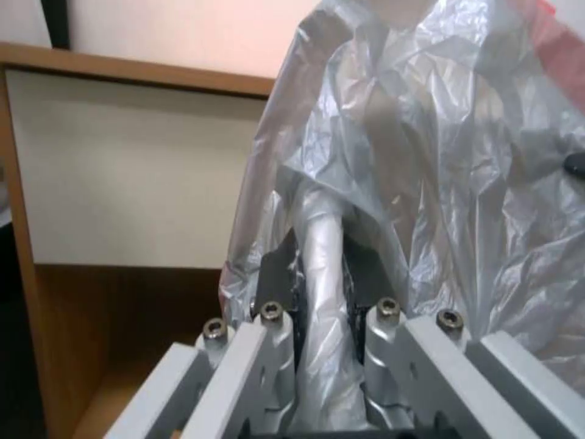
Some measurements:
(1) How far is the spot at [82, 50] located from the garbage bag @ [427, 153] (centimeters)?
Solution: Approx. 63.8 cm.
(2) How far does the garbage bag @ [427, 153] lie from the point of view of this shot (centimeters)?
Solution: Approx. 14.3 cm.
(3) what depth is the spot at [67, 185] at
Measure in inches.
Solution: Approx. 11.5 in.
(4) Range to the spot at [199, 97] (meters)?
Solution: Approx. 0.286 m.
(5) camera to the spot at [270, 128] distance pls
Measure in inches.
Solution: Approx. 5.5 in.
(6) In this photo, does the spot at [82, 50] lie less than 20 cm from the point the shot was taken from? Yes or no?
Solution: No.
